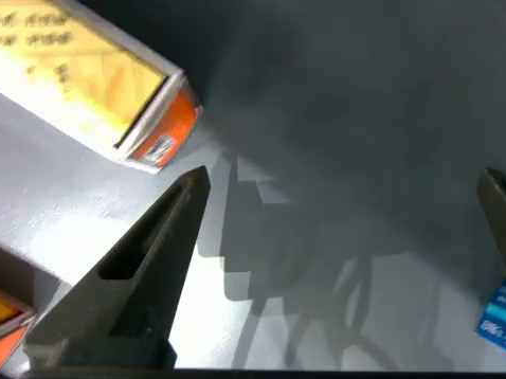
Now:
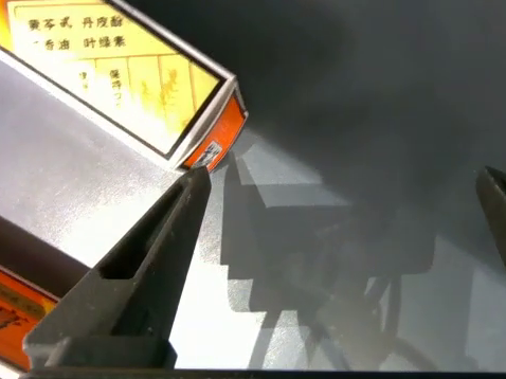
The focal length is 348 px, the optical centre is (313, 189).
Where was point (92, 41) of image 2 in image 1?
[35, 40]
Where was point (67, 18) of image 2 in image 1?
[9, 17]
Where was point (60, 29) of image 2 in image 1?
[3, 27]
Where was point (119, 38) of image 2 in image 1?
[63, 36]
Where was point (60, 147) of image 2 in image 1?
[9, 142]
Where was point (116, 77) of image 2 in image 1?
[62, 73]
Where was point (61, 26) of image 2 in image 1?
[4, 25]
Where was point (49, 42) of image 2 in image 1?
out of view
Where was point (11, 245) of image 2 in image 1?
out of view
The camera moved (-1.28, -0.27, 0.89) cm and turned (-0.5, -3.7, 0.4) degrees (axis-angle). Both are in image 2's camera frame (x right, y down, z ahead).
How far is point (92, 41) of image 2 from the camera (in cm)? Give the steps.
In image 1: (35, 40)
Lens distortion: small
With the camera's turn undone = (35, 40) rotated by (0.5, 3.7, -0.4) degrees = (68, 45)
Disparity in x = 68 - 92 = -24 px
Pixels from centre = 68 - 313 = -245 px
Depth = (focal length × move right - pixels from centre × move ahead) / disparity = (348 × (-1.28) - (-245) × 0.89) / (-24) = (-445.44 - (-218.05)) / (-24) = -227.39 / (-24) = 9.5 cm
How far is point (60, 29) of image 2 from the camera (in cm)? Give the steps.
In image 1: (3, 27)
Lens distortion: small
With the camera's turn undone = (3, 27) rotated by (0.5, 3.7, -0.4) degrees = (39, 34)
Disparity in x = 39 - 60 = -21 px
Pixels from centre = 39 - 313 = -274 px
Depth = (focal length × move right - pixels from centre × move ahead) / disparity = (348 × (-1.28) - (-274) × 0.89) / (-21) = (-445.44 - (-243.86)) / (-21) = -201.58 / (-21) = 9.6 cm
